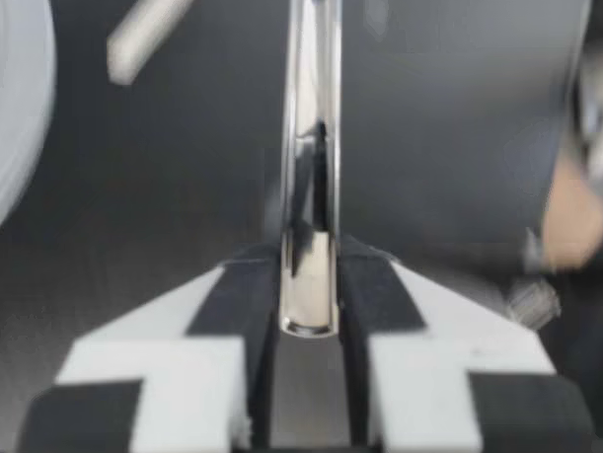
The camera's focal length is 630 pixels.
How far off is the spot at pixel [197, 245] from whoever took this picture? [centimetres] Close to 28.5 centimeters.
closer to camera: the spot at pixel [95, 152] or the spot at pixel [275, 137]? That would be the spot at pixel [95, 152].
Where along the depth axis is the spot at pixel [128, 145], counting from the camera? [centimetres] Its depth is about 27.4 centimeters.
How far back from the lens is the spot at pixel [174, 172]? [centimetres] It's about 28.5 centimeters away.
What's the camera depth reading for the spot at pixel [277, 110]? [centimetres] Estimated at 33.4 centimeters.
